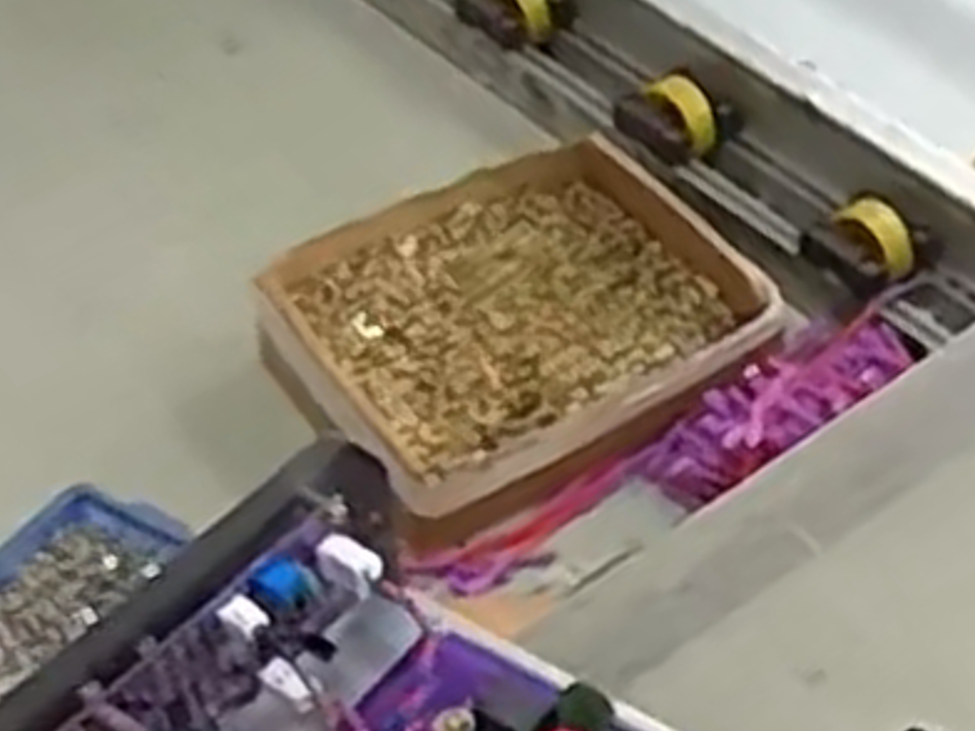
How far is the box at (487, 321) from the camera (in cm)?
93.8
